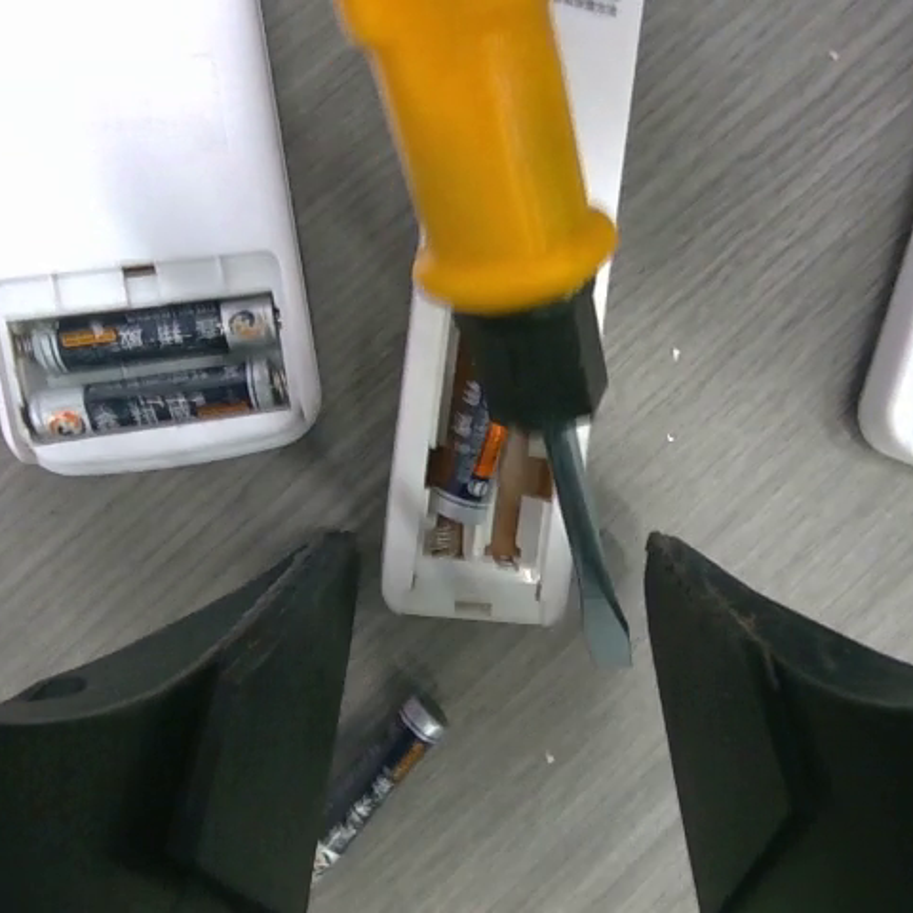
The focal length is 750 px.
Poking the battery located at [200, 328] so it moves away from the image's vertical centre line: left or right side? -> right
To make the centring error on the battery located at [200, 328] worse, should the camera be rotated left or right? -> right
